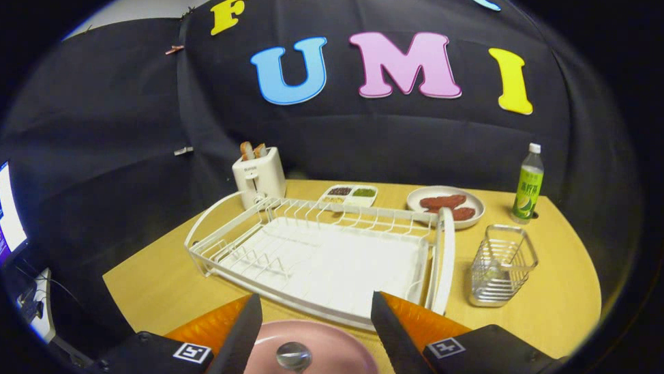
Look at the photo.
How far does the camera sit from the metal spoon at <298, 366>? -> Roughly 15.7 cm from the viewpoint.
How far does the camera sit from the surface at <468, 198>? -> Roughly 52.0 cm from the viewpoint.
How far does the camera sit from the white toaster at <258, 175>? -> Roughly 57.1 cm from the viewpoint.
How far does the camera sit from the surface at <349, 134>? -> Roughly 74.8 cm from the viewpoint.
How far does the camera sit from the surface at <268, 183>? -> Roughly 59.0 cm from the viewpoint.
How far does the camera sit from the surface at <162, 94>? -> Roughly 69.5 cm from the viewpoint.
